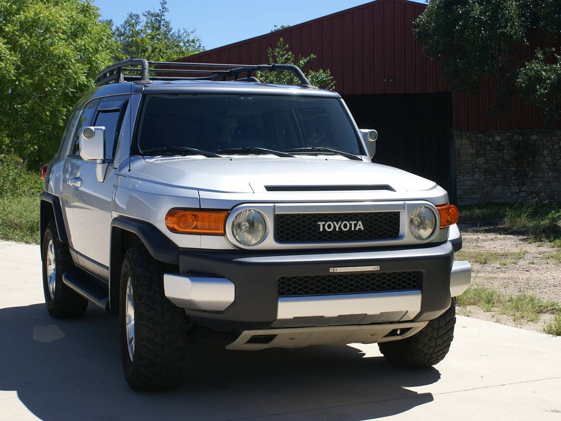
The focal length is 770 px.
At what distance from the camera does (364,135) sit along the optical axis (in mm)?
6283

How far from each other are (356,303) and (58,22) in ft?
84.7

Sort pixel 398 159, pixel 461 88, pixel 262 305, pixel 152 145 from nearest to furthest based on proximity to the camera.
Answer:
pixel 262 305, pixel 152 145, pixel 461 88, pixel 398 159

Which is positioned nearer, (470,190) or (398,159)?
(470,190)

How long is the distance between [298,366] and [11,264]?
7009 mm

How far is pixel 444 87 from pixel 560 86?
422 cm

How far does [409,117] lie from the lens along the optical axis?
2945cm

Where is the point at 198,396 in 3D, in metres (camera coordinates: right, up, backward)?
(-0.52, -1.17, -4.82)

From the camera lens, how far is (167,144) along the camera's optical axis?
553cm

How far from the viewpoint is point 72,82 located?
2810 cm

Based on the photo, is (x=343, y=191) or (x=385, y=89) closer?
(x=343, y=191)

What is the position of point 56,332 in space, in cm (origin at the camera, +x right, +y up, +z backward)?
(-199, -108, -681)

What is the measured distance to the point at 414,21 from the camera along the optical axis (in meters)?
23.2

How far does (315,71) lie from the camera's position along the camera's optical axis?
2327cm

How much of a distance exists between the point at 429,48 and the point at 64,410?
63.9 ft

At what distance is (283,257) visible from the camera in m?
4.30

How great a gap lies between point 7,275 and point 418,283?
7.22 m

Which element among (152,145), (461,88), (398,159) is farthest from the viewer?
(398,159)

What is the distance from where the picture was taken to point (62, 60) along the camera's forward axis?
89.8 feet

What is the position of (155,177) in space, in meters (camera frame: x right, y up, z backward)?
(-0.79, 0.21, -4.88)

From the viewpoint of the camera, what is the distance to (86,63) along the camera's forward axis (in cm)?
3168

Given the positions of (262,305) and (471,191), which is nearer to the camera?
(262,305)

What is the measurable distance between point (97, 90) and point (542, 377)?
4392mm
